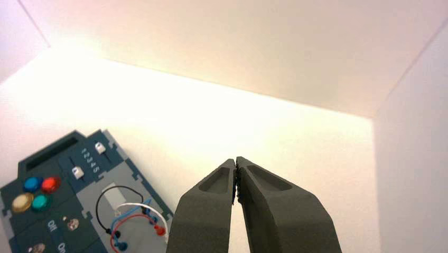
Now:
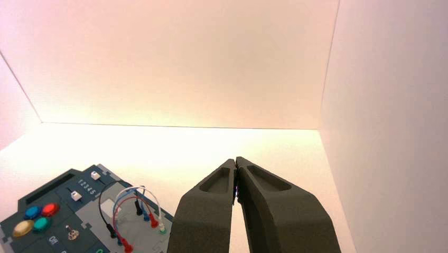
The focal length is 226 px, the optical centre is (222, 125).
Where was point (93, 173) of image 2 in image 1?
[97, 146]
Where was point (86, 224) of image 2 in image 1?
[87, 212]
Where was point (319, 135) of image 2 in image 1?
[371, 130]
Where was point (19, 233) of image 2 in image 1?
[18, 209]
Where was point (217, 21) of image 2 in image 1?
out of view
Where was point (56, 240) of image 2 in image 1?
[55, 227]
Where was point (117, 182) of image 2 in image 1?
[123, 161]
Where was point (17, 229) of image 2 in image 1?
[15, 204]
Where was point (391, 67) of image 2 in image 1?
out of view
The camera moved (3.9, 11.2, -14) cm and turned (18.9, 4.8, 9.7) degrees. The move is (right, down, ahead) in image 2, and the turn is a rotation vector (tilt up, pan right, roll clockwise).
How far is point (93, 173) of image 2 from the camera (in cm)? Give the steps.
Match in image 1: (97, 146)
Lens distortion: small
With the camera's turn undone = (97, 146) rotated by (-18.9, -4.8, -9.7) degrees = (68, 257)
Parallax in y = 257 - 173 = 84 px
Pixels from centre = 257 - 125 = 132 px
Depth = (focal length * move down - pixels from centre * move ahead) / parallax = (226 * 11.2 - 132 * (-14)) / 84 = (2531.2 - (-1848)) / 84 = 4379.2 / 84 = 52.1 cm
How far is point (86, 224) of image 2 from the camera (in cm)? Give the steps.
Match in image 1: (87, 212)
Lens distortion: small
With the camera's turn undone = (87, 212) rotated by (-18.9, -4.8, -9.7) degrees = (51, 358)
Parallax in y = 358 - 224 = 134 px
Pixels from centre = 358 - 125 = 233 px
Depth = (focal length * move down - pixels from centre * move ahead) / parallax = (226 * 11.2 - 233 * (-14)) / 134 = (2531.2 - (-3262)) / 134 = 5793.2 / 134 = 43.2 cm
